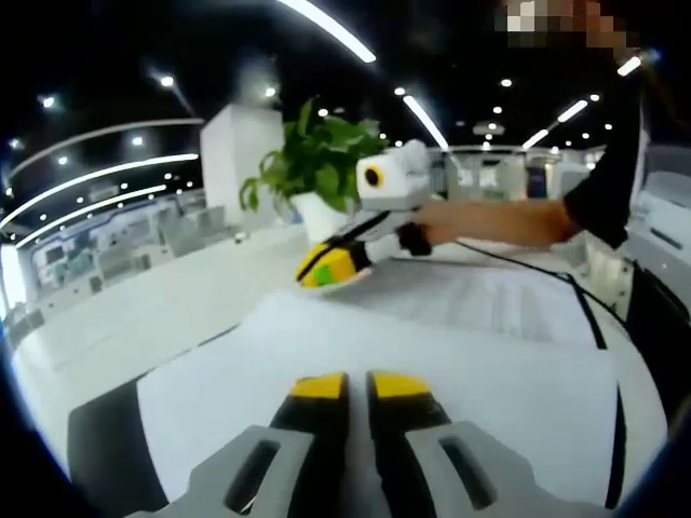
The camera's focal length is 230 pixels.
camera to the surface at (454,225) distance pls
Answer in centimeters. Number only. 28
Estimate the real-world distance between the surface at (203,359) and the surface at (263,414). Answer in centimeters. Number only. 9
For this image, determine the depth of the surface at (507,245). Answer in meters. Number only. 0.36
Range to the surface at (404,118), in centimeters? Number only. 386
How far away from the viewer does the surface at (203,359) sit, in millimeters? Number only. 152
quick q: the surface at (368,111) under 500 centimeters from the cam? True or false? True
